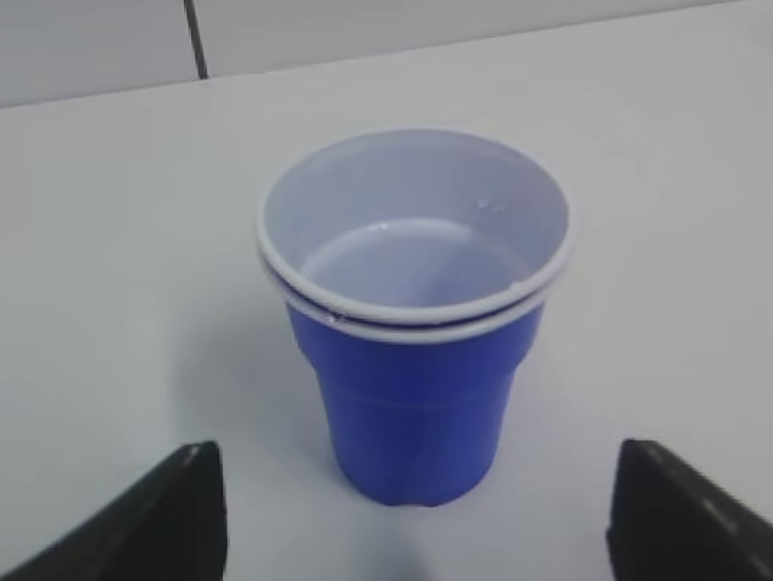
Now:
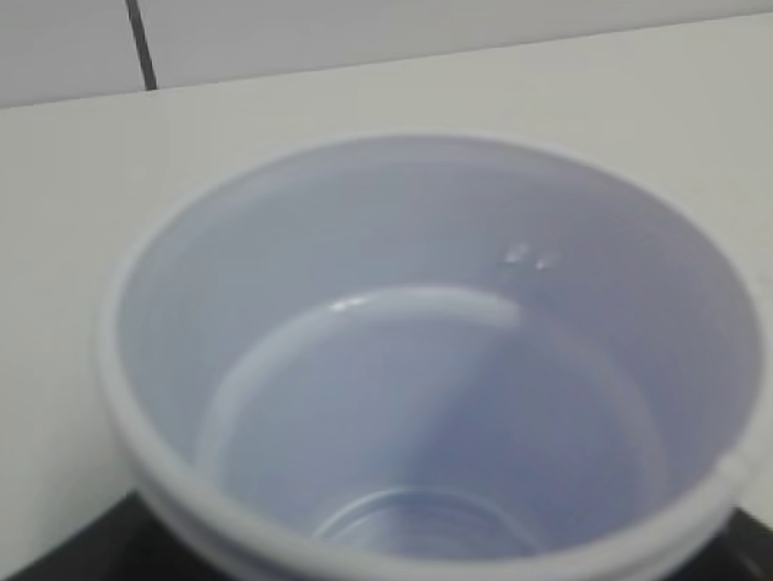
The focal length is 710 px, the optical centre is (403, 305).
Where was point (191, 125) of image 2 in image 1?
[239, 107]
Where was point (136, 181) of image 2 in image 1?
[202, 152]
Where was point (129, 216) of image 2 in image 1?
[200, 179]
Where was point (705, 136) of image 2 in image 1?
[644, 113]
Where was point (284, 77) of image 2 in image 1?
[309, 66]
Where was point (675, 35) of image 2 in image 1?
[634, 25]
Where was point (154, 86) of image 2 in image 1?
[205, 75]
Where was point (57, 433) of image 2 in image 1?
[172, 322]
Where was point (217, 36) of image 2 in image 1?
[256, 35]
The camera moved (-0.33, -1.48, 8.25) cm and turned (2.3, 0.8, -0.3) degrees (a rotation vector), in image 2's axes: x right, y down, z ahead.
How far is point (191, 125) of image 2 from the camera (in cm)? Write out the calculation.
In image 1: (239, 107)
Lens distortion: small
Corrected for the turn = (239, 107) rotated by (-2.3, -0.8, 0.3) degrees = (231, 136)
Shift in x = 231 - 191 = 40 px
Pixels from centre = 231 - 403 = -172 px
Depth = (focal length * move right - pixels from centre * move ahead) / shift = (710 * (-0.33) - (-172) * 8.25) / 40 = (-234.3 - (-1419)) / 40 = 1184.7 / 40 = 29.6 cm
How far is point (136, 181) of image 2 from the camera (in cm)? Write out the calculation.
In image 1: (202, 152)
Lens distortion: small
Corrected for the turn = (202, 152) rotated by (-2.3, -0.8, 0.3) degrees = (194, 180)
Shift in x = 194 - 136 = 58 px
Pixels from centre = 194 - 403 = -209 px
Depth = (focal length * move right - pixels from centre * move ahead) / shift = (710 * (-0.33) - (-209) * 8.25) / 58 = (-234.3 - (-1724.25)) / 58 = 1489.95 / 58 = 25.7 cm
